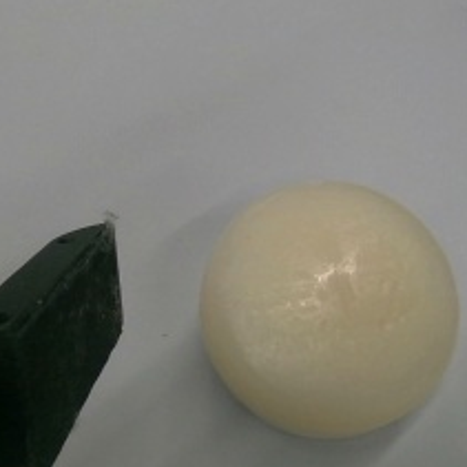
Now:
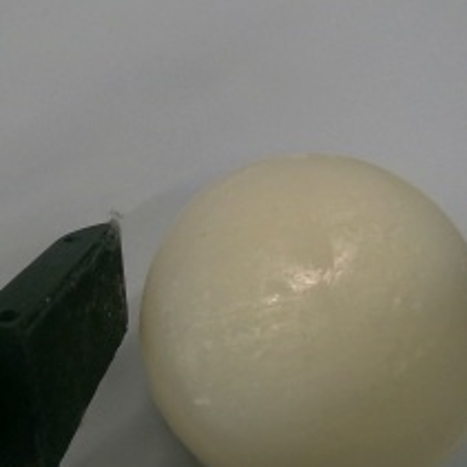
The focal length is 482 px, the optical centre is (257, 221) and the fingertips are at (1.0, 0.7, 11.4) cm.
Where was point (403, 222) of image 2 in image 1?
[394, 230]
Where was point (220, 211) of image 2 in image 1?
[258, 221]
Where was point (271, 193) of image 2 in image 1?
[295, 209]
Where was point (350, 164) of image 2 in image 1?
[353, 188]
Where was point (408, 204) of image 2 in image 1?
[397, 218]
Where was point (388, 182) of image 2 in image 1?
[382, 202]
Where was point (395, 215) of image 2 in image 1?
[387, 226]
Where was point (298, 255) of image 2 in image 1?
[317, 253]
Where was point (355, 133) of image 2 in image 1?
[358, 166]
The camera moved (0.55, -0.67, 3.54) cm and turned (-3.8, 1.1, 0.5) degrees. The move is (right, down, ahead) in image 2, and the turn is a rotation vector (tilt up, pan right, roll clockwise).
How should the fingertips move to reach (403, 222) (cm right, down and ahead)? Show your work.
Match in image 1: (394, 230)
Lens distortion: small
With the camera's turn undone = (394, 230) rotated by (3.8, -1.1, -0.5) degrees = (384, 197)
Parallax in y = 197 - 222 = -25 px
Pixels from centre = 197 - 221 = -24 px
Depth = (focal length * move down - pixels from centre * move ahead) / parallax = (482 * (-0.67) - (-24) * 3.54) / (-25) = (-322.94 - (-84.96)) / (-25) = -237.98 / (-25) = 9.5 cm
Right of the camera = (x - centre x) * depth / focal length = (403 - 257) * 9.5 / 482 = 2.9 cm
Down from the camera = (y - centre y) * depth / focal length = (222 - 221) * 9.5 / 482 = 0.0 cm
Offset = (right, down, depth) - fingertips = (2.9, 0.0, 9.5) - (1.0, 0.7, 11.4) = (1.9, -0.7, -1.9) cm
If I closed now, would that point be between the fingertips? maybe
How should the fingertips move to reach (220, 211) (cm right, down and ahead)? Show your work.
Match in image 1: (258, 221)
Lens distortion: small
With the camera's turn undone = (258, 221) rotated by (3.8, -1.1, -0.5) degrees = (249, 189)
Parallax in x = 249 - 220 = 29 px
Pixels from centre = 249 - 257 = -8 px
Depth = (focal length * move right - pixels from centre * move ahead) / parallax = (482 * 0.55 - (-8) * 3.54) / 29 = (265.1 - (-28.32)) / 29 = 293.42 / 29 = 10.1 cm
Right of the camera = (x - centre x) * depth / focal length = (220 - 257) * 10.1 / 482 = -0.8 cm
Down from the camera = (y - centre y) * depth / focal length = (211 - 221) * 10.1 / 482 = -0.2 cm
Offset = (right, down, depth) - fingertips = (-0.8, -0.2, 10.1) - (1.0, 0.7, 11.4) = (-1.8, -0.9, -1.3) cm
If I closed now, would that point be between the fingertips? maybe
